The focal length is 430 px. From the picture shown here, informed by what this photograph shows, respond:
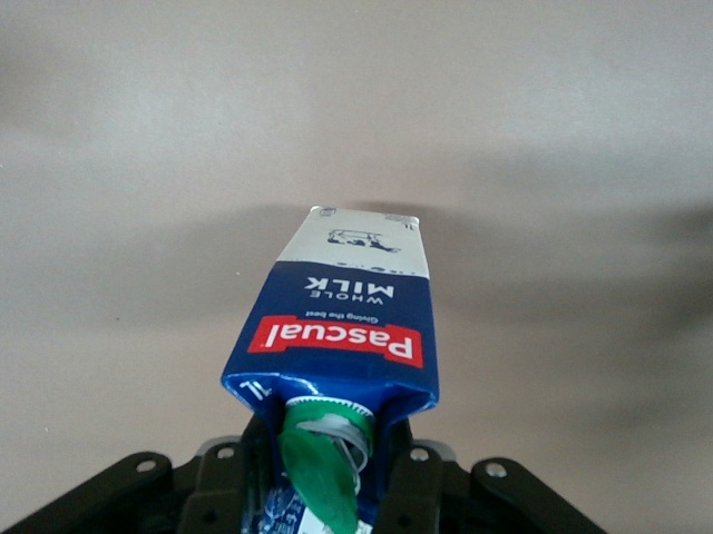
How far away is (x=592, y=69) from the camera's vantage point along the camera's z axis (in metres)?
0.353

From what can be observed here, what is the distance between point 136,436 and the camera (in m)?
0.448

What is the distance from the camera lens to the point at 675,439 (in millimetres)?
460

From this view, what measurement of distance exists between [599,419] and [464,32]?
40.2 centimetres

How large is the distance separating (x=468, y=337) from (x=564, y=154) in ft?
0.616

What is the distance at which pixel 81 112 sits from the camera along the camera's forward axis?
1.170ft

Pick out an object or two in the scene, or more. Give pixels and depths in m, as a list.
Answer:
- milk (340, 323): 0.146 m

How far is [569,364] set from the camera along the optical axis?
43.1 cm

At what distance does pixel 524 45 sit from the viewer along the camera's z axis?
1.138ft

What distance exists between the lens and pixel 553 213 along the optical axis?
387 millimetres

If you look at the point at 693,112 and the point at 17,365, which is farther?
the point at 17,365

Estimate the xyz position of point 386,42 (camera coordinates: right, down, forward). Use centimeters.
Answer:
(2.1, -18.4, 34.5)

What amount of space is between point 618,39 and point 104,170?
0.443m

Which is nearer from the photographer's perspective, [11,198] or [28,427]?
[11,198]

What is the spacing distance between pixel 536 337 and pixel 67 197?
452mm

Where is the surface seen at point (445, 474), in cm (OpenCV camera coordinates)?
(2.3, 5.4, 11.5)

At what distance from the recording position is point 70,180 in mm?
372

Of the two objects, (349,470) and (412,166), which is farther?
(412,166)
